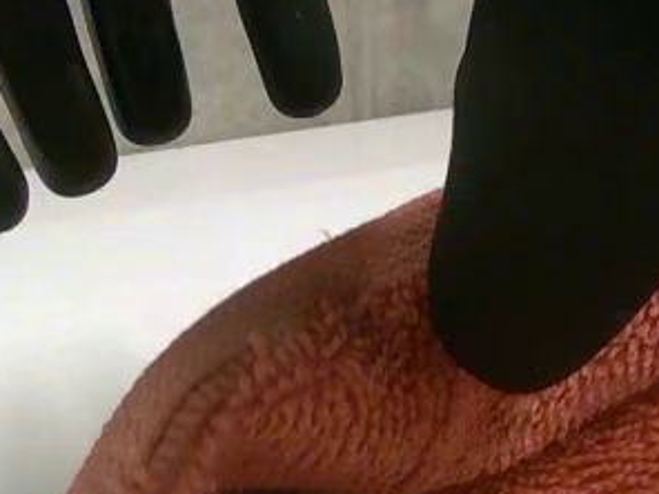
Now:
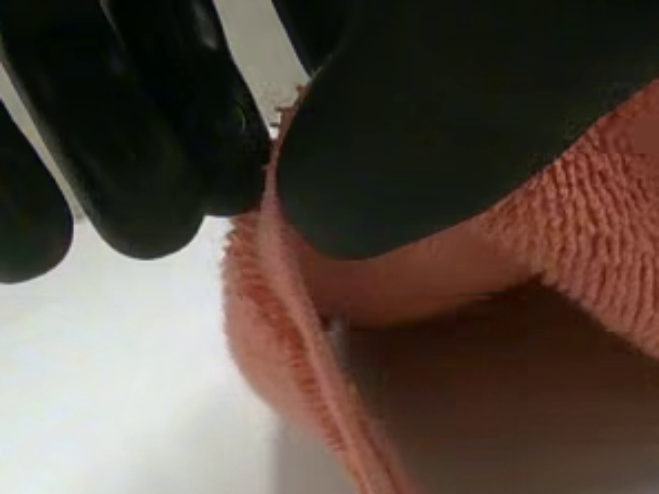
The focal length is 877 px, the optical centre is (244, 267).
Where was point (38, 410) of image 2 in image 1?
out of view
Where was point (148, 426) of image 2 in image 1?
out of view
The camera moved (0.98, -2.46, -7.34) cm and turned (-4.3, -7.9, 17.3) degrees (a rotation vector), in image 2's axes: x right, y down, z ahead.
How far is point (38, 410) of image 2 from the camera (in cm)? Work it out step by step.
Same point in image 1: out of view, so can't triangulate
Depth ≈ 40.2 cm
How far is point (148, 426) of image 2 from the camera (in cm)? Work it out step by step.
Same point in image 1: out of view, so can't triangulate
Depth ≈ 34.2 cm
